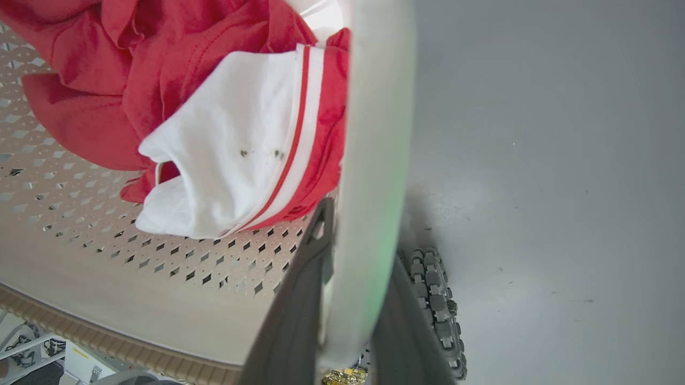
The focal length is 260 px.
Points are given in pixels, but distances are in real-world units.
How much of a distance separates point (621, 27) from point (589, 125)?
0.124 meters

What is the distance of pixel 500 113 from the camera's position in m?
0.376

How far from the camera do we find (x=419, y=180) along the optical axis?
45.6 cm

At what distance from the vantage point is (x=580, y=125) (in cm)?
36.3

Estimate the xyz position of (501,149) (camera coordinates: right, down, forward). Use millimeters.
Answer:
(232, -58, 379)

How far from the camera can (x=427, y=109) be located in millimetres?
400

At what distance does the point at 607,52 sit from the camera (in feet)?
1.052

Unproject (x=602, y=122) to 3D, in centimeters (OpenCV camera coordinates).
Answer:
(36.7, -9.3, 35.6)

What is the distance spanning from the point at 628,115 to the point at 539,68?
144 mm

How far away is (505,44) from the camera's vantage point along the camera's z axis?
1.124ft

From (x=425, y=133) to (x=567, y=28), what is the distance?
215mm

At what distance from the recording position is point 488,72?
0.360m

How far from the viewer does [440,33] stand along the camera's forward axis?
0.355 meters

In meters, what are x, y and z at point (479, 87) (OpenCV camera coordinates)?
(0.197, -0.144, 0.371)

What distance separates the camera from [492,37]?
343 millimetres

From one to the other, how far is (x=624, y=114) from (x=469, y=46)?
0.236 metres

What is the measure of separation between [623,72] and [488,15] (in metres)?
0.193

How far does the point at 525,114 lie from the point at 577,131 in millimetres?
80
